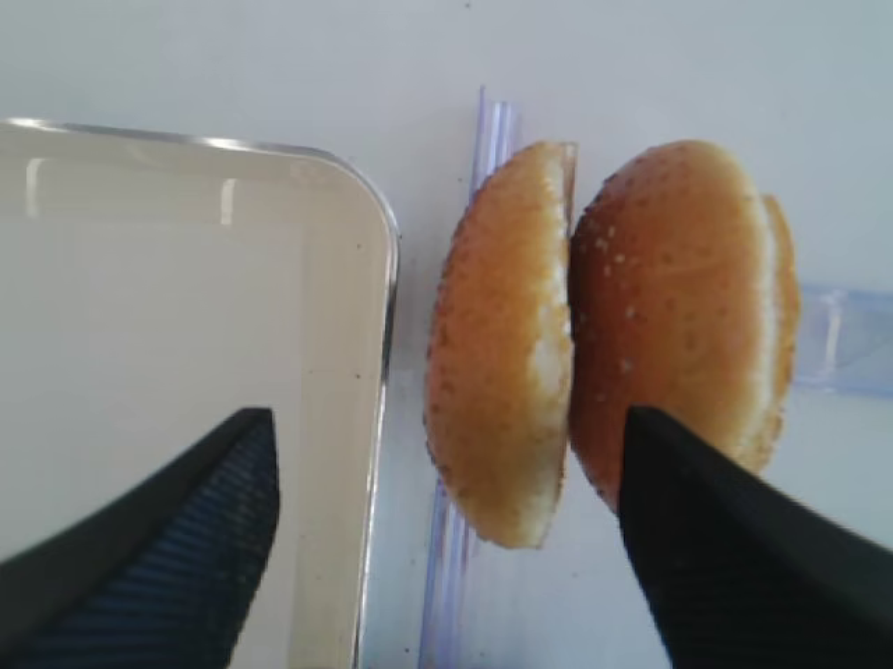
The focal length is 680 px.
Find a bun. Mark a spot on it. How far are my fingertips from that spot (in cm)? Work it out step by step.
Where the fingertips would meet: at (448, 452), depth ≈ 12.2 cm
Bun: at (500, 349), depth ≈ 12.6 cm
Ahead = object depth − fingertip depth = 12.6 − 12.2 = 0.4 cm
Right of the fingertips ≈ 1.0 cm
Down from the fingertips ≈ -1.8 cm
Total distance = √(ahead² + right² + down²) = √(0.4² + 1.0² + (-1.8)²) = 2.1 cm
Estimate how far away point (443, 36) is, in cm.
21.5
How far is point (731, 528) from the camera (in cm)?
8.1
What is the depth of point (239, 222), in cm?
22.4
